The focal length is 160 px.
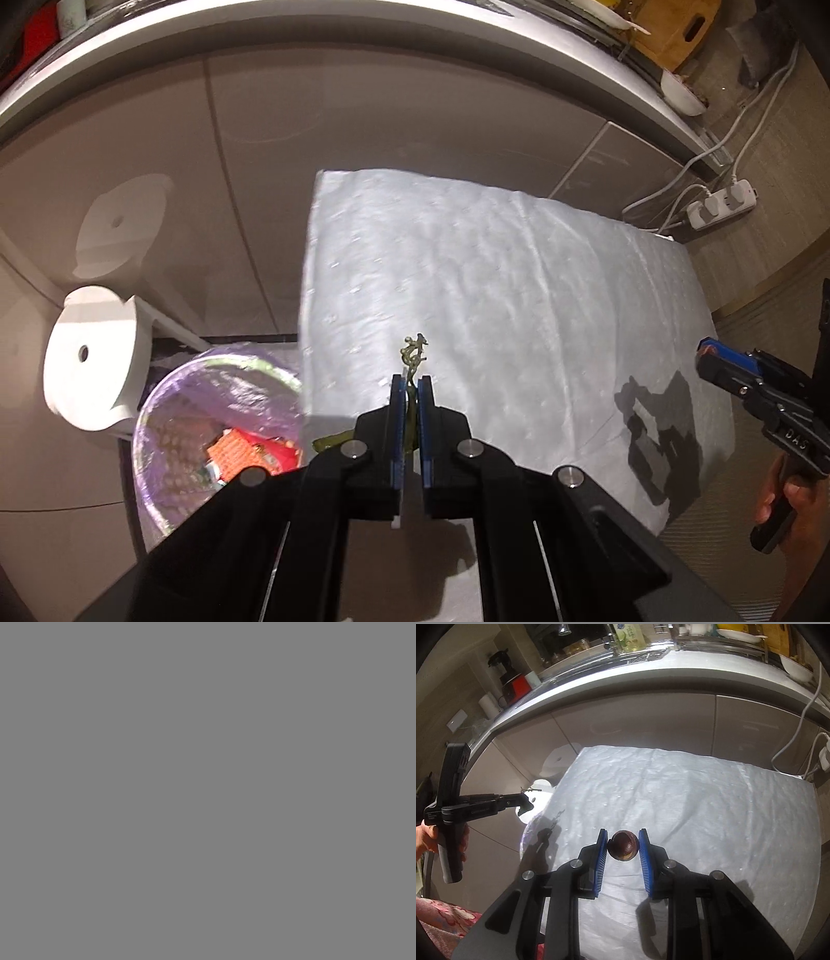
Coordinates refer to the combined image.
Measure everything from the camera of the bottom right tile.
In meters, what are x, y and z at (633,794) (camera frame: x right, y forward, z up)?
(0.018, 0.272, 0.000)

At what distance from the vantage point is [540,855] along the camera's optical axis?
0.846ft

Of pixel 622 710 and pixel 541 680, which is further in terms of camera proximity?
pixel 541 680

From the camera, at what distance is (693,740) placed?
1.118 ft

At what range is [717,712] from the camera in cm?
25.2

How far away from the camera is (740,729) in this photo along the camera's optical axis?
0.26m

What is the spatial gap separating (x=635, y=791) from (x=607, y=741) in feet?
0.81

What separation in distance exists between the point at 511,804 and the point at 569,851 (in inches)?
4.78

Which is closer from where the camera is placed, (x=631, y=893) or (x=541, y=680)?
(x=631, y=893)

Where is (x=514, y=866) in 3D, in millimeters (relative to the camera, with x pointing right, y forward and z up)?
(-739, 819, -487)

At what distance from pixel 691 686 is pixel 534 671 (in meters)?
1.14

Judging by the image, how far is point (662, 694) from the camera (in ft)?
0.90

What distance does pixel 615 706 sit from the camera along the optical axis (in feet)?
1.11

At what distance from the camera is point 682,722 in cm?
31.3

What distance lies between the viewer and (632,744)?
0.43 m

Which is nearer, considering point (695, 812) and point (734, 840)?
point (734, 840)

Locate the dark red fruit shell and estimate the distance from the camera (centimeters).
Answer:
(623, 844), 11.7 centimeters

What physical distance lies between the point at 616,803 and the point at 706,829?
0.15m
